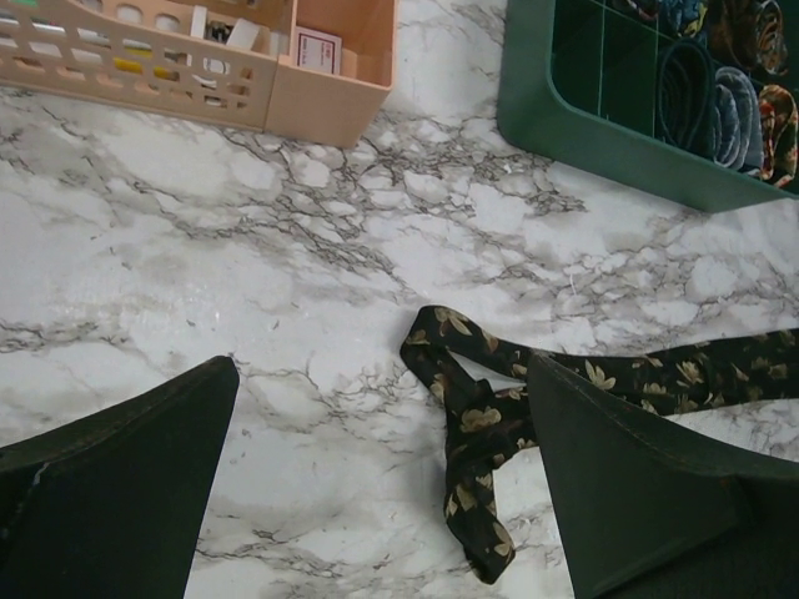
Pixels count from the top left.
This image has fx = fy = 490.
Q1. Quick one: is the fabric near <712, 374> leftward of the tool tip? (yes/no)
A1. No.

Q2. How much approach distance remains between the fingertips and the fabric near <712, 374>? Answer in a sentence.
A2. Looking down the gripper's axis, the fingertips are behind the fabric near <712, 374> by 169 millimeters.

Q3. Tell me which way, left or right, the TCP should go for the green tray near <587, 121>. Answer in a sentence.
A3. Compared with the jaws, the green tray near <587, 121> is off to the right.

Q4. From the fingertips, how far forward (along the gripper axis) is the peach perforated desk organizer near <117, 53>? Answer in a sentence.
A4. The forward offset of the peach perforated desk organizer near <117, 53> from the gripper's fingertips along the gripper's pointing direction is 202 millimeters.

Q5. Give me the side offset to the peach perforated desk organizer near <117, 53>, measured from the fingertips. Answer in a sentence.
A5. To line the gripper up with the peach perforated desk organizer near <117, 53>, it needs to move 153 millimeters to the left.

